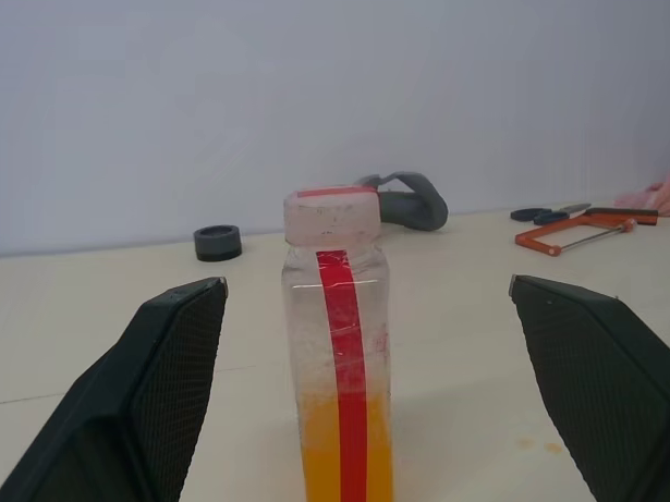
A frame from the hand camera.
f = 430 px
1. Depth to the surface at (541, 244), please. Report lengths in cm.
53.9 cm
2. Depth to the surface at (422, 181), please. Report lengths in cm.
60.3 cm
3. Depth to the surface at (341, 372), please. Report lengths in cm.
16.5 cm
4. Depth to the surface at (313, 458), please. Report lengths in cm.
17.8 cm
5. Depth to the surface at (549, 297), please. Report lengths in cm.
8.6 cm
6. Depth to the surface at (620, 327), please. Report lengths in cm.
7.0 cm
